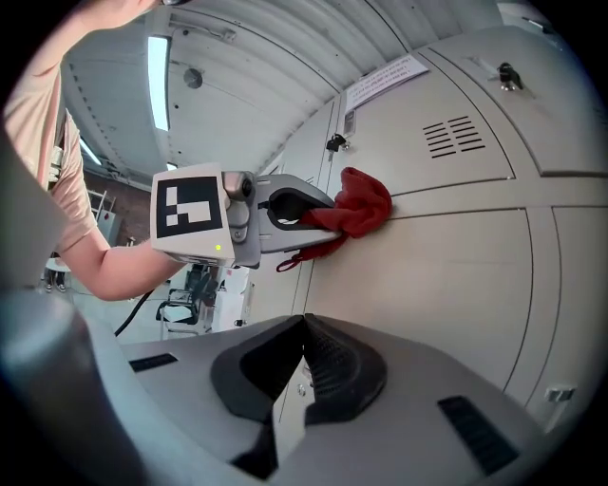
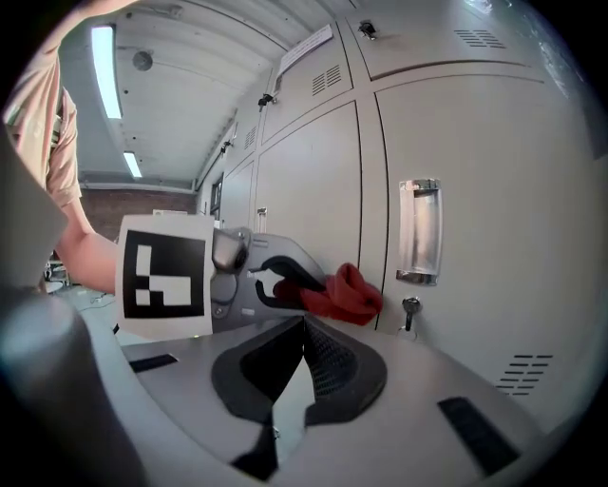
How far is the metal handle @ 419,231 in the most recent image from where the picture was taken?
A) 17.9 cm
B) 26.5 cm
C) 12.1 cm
C)
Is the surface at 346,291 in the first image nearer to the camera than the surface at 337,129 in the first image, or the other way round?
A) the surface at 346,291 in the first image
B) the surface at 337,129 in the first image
A)
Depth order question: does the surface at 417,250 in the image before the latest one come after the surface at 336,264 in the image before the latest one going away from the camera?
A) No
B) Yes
A)
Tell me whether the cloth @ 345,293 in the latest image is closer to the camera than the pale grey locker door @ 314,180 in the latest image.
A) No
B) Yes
B)
